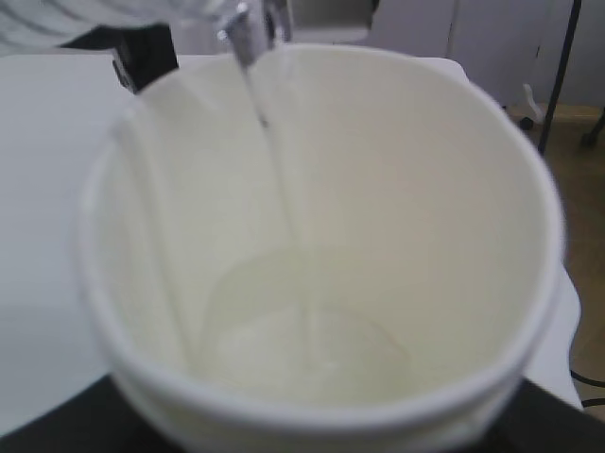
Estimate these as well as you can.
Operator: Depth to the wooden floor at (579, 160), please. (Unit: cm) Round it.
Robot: Roughly 148 cm
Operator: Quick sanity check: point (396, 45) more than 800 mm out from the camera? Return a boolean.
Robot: True
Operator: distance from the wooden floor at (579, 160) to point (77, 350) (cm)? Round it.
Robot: Roughly 160 cm
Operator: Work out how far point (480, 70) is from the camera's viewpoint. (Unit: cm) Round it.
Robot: Roughly 143 cm
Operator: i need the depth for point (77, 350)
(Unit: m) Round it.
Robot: Roughly 0.25 m
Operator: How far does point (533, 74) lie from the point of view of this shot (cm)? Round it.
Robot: Roughly 147 cm
